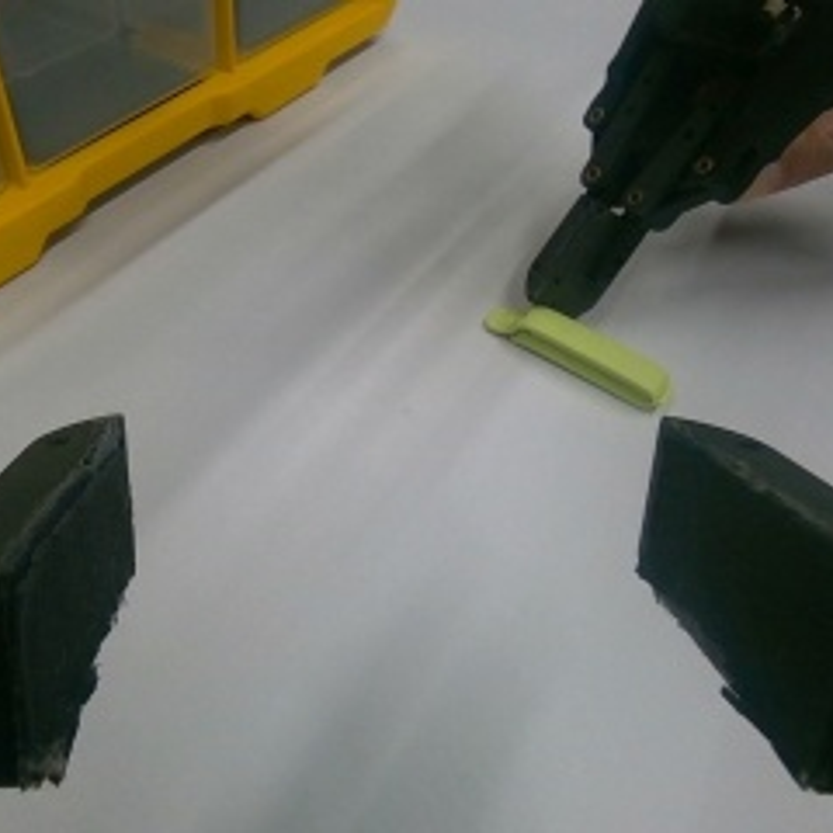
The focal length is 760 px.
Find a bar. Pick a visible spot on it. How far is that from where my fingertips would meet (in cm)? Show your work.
Where the fingertips would meet: pixel (387, 466), depth ≈ 11.4 cm
Bar: pixel (581, 355), depth ≈ 25.7 cm
Forward = object depth - fingertip depth = 25.7 - 11.4 = 14.3 cm
Right of the fingertips ≈ 7.8 cm
Down from the fingertips ≈ -2.8 cm
Straight-line distance = sqrt(forward^2 + right^2 + down^2) = sqrt(14.3^2 + 7.8^2 + (-2.8)^2) = 16.5 cm
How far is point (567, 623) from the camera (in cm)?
20.4
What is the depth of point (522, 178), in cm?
34.6
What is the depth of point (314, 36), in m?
0.382
